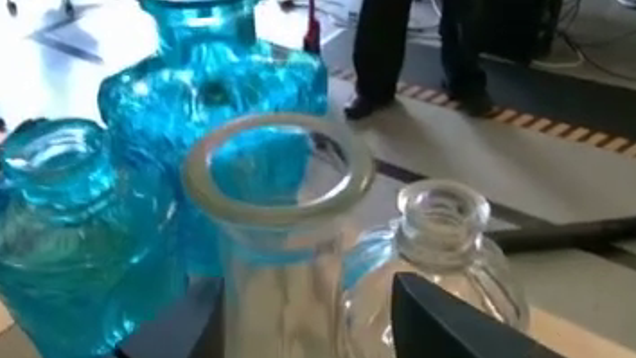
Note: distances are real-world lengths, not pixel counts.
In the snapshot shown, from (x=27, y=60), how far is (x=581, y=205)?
8.395ft

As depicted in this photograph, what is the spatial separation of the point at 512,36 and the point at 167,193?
9.040 feet

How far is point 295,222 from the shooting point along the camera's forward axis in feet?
0.346

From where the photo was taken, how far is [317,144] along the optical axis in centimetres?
12.5

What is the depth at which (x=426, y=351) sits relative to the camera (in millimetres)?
89

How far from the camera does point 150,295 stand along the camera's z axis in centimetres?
18.2

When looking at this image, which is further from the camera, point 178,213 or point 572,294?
point 572,294

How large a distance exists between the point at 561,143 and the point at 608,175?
0.217m

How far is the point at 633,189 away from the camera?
1970 mm

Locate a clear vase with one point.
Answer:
(273, 297)

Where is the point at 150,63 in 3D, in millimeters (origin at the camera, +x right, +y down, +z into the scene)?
(-60, -41, 203)

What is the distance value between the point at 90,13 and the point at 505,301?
359.0 centimetres

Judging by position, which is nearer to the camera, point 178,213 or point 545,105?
point 178,213

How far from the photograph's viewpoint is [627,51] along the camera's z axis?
2783 millimetres

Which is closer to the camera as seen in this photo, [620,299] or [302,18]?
[620,299]

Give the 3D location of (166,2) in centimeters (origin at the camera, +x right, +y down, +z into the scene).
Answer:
(-4.9, -5.6, 18.2)

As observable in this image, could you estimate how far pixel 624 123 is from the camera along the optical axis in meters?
2.289

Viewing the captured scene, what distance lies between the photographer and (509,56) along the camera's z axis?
108.65 inches
